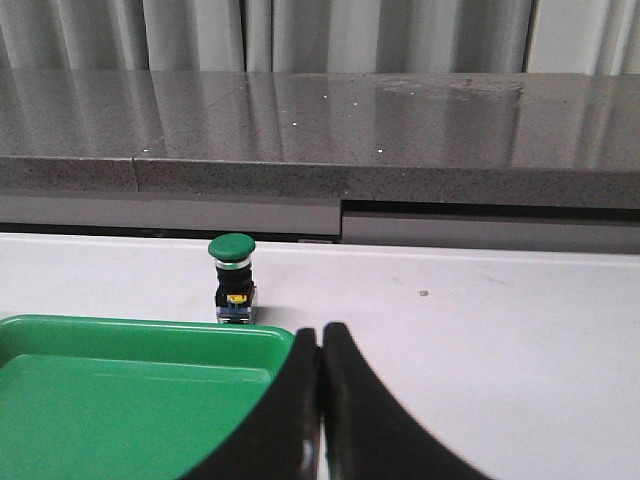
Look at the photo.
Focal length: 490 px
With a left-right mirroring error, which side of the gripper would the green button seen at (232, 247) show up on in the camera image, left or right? right
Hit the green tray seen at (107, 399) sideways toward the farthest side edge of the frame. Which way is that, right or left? right
